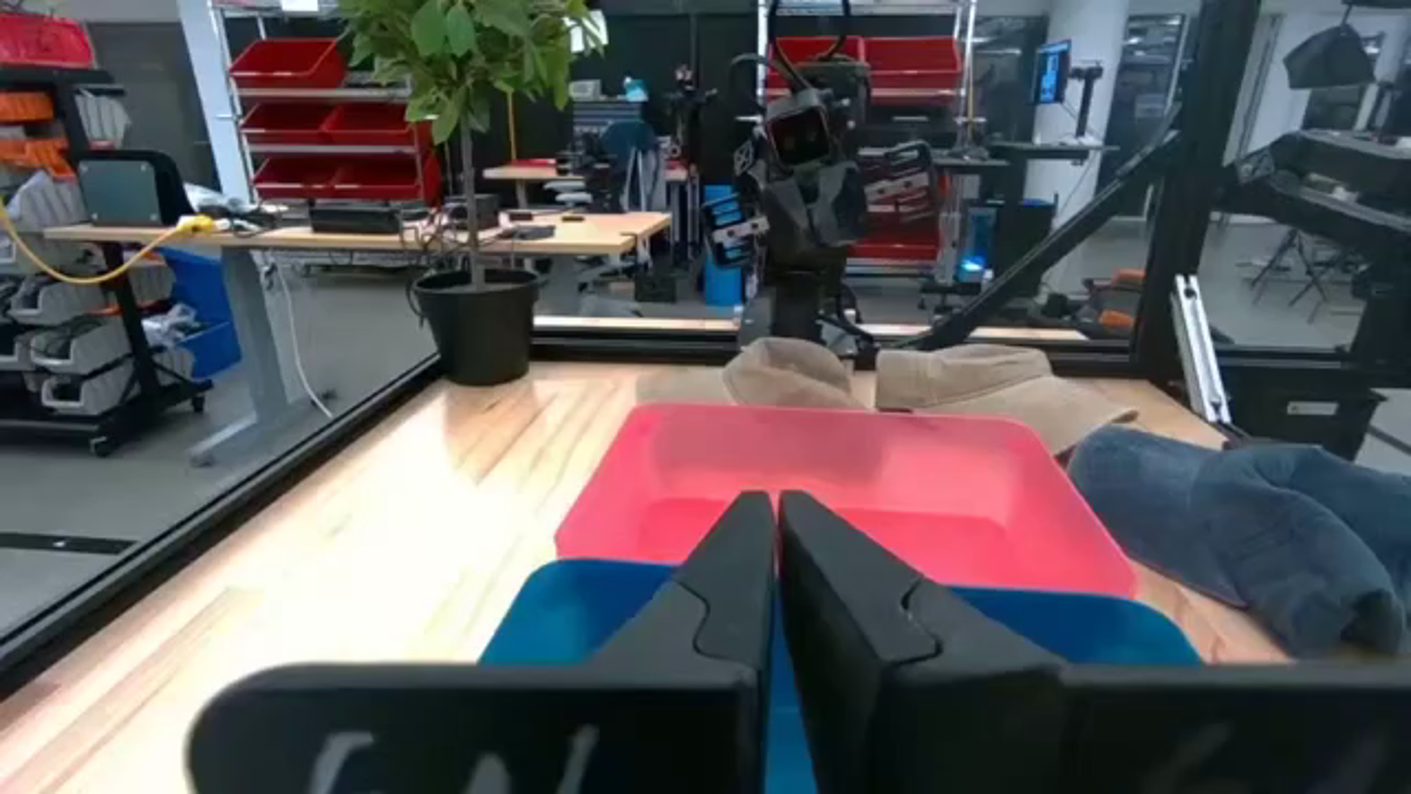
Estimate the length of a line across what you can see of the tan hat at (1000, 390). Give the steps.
Actual span ≈ 20.0 cm
Opposite edges: (878, 359), (1119, 421)
Span in pixels = √((1119 - 878)² + (421 - 359)²) = 249 px
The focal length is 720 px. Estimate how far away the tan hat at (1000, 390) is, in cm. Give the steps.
Depth = focal length · actual span / span in pixels = 720 · 20.0 / 249 = 57.8 cm
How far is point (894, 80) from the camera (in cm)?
451.5
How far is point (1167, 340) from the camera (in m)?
0.71
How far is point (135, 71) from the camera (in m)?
4.47
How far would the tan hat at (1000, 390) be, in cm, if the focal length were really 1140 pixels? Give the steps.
Depth = focal length · actual span / span in pixels = 1140 · 20.0 / 249 = 91.6 cm
